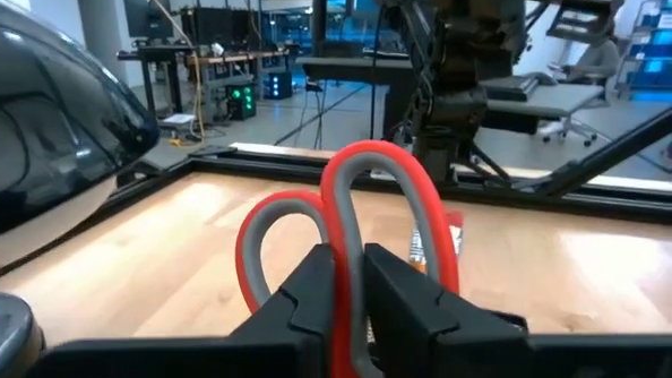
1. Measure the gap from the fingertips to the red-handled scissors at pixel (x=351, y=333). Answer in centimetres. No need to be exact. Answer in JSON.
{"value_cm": 2}
